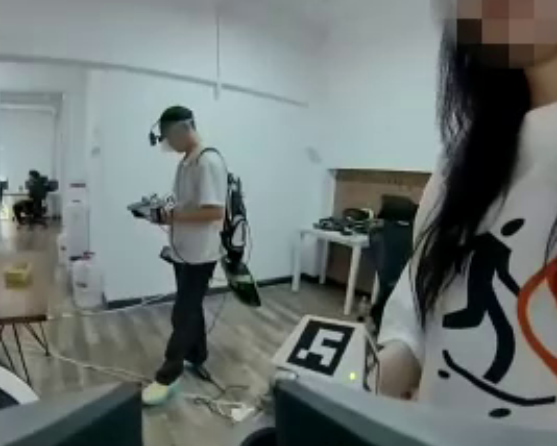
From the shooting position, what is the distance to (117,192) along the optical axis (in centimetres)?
239.1

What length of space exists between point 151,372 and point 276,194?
6.702 feet

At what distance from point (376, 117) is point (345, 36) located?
984mm

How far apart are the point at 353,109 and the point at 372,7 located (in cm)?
106.1

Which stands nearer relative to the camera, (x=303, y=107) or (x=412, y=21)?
(x=412, y=21)

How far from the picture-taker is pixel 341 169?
11.102ft

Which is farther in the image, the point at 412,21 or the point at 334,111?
the point at 334,111

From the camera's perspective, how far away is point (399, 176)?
287.8 cm

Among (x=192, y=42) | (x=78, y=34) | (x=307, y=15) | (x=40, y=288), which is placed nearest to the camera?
(x=40, y=288)

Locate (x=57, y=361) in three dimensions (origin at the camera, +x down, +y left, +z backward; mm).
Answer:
(918, 1382, -1598)

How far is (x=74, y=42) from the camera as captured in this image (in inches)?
73.94

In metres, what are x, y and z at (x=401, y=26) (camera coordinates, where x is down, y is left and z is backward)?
(-1.793, -1.203, -2.677)

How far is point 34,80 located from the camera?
2.67 meters

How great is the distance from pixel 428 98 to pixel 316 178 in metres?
1.37

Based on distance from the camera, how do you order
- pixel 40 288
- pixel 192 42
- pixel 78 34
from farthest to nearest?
pixel 192 42, pixel 78 34, pixel 40 288

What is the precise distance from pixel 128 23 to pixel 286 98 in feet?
5.43

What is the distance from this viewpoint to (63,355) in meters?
1.67

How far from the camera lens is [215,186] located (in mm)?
1478

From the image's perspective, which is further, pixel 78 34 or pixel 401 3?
pixel 401 3

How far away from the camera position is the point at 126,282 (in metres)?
2.51

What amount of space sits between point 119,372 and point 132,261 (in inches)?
42.74

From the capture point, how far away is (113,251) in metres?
2.43

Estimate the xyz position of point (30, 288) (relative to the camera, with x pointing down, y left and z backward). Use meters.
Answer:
(0.292, 1.058, -1.074)
